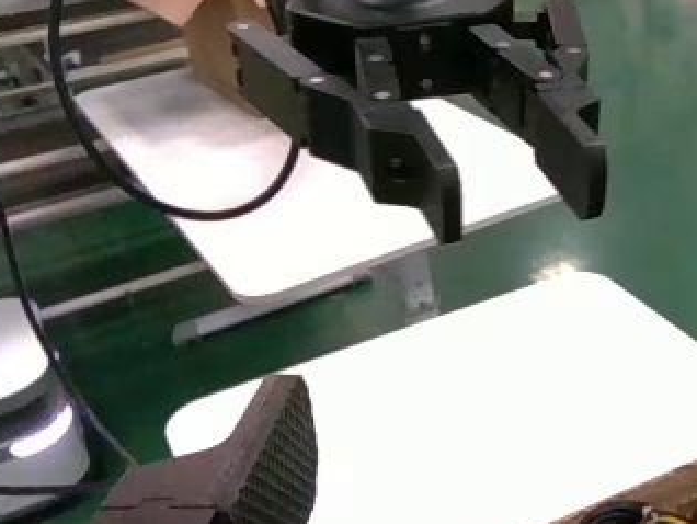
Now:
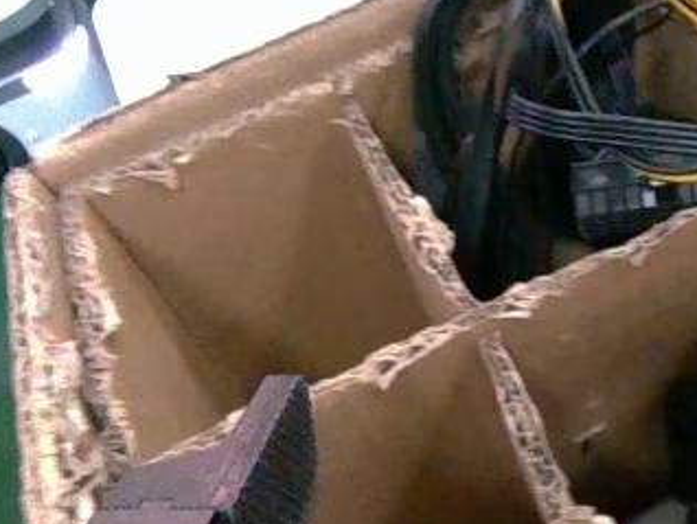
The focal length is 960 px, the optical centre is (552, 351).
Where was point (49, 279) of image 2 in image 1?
out of view
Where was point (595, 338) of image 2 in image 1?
out of view
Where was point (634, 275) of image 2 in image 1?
out of view
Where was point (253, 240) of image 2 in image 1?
out of view
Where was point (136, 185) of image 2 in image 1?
out of view
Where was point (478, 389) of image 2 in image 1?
out of view
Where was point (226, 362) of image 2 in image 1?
out of view
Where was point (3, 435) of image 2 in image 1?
out of view
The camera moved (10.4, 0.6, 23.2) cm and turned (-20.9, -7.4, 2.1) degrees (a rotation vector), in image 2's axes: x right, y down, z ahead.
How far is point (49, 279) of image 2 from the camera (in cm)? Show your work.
In image 1: out of view, so can't triangulate
Estimated depth ≈ 21.7 cm
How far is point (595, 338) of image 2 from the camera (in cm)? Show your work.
In image 1: out of view, so can't triangulate
Estimated depth ≈ 21.9 cm
